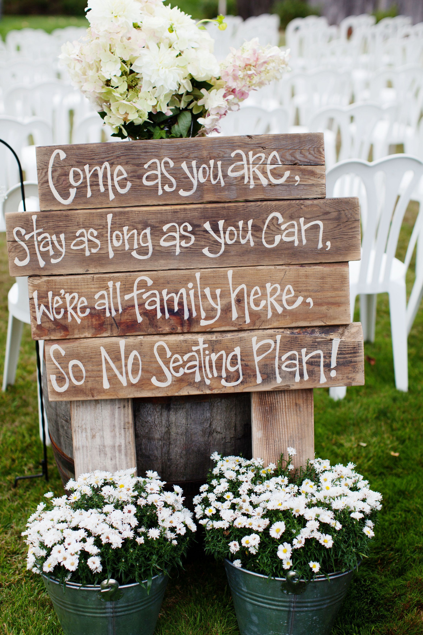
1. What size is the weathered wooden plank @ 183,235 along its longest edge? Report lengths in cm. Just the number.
91.6
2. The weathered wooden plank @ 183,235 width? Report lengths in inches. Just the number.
6.3
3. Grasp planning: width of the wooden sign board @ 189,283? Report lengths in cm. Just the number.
88.8
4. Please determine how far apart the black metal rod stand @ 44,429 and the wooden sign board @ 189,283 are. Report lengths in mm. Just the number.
977
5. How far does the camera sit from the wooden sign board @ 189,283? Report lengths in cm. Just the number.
197.1
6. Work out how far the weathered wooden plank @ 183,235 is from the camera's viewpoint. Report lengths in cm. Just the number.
196.3
